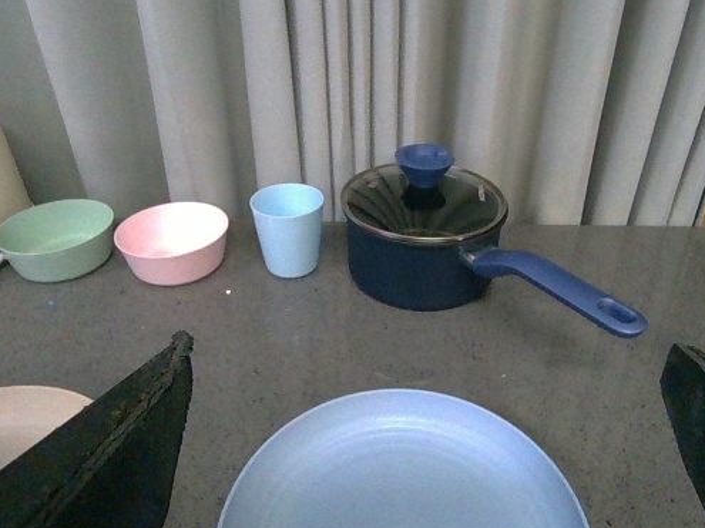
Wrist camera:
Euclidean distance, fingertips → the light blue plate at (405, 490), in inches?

12in.

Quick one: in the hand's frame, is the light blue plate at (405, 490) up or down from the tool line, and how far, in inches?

11in down.

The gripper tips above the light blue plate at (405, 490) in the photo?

Yes.

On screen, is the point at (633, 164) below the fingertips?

No.

